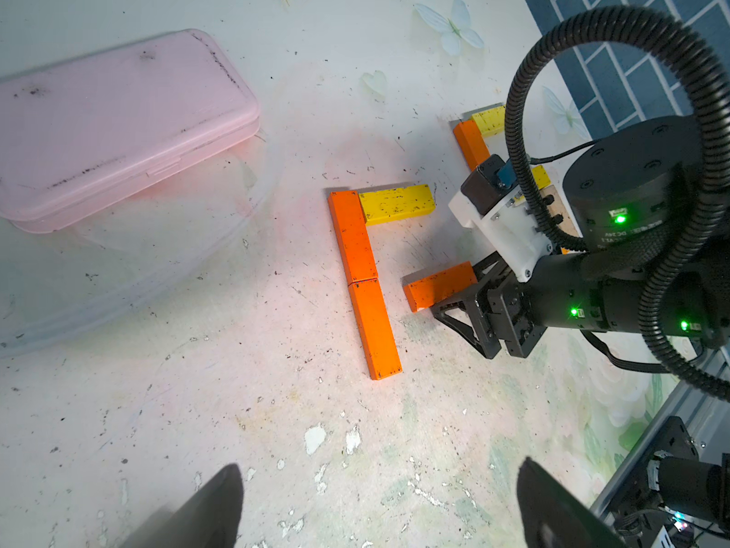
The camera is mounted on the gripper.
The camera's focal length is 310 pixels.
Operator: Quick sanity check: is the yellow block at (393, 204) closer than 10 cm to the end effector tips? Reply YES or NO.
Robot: NO.
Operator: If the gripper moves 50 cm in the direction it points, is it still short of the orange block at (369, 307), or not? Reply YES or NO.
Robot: NO.
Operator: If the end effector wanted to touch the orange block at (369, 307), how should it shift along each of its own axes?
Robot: Left by 0.9 cm, down by 5.7 cm and forward by 19.5 cm.
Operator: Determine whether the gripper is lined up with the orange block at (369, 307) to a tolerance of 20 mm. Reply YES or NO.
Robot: NO.
